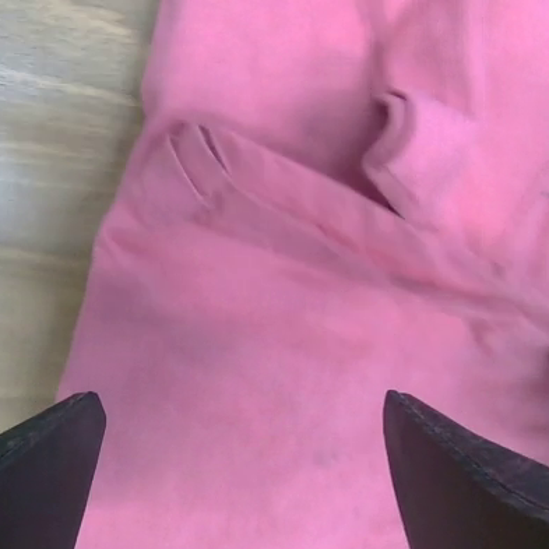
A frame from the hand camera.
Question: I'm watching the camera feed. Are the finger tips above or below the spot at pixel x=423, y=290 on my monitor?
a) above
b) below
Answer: b

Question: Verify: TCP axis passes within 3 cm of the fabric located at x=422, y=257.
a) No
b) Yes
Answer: a

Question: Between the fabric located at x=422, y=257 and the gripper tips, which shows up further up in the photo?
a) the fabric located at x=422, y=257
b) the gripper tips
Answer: a

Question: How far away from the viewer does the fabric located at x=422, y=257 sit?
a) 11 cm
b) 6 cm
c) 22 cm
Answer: c

